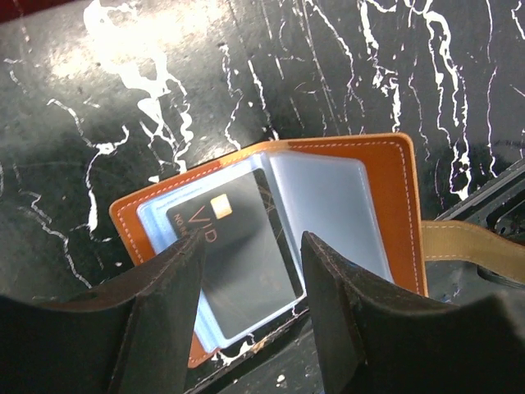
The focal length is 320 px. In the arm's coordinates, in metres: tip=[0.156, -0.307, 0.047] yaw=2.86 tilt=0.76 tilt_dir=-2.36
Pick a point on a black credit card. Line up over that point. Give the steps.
Black credit card: at (234, 246)
Where the gripper would land: (235, 225)
Gap right in the image ≈ -0.001 m
Gap up in the image ≈ -0.012 m
Image right, in the arm's axes = (cos(yaw), sin(yaw)) = (cos(2.86), sin(2.86)) = (-0.961, 0.278)
Image up, in the arm's axes = (-sin(yaw), cos(yaw)) = (-0.278, -0.961)
Move = gap right × image right + gap up × image up = -0.001 × (-0.961, 0.278) + (-0.012) × (-0.278, -0.961) = (0.004, 0.011) m
Goal = tip + move = (0.156, -0.307) + (0.004, 0.011) = (0.160, -0.296) m
Length of the move = √(0.004² + 0.011²) = 0.012 m
Lined up before the move (within 0.02 m)? 0.012 < 0.02, so yes
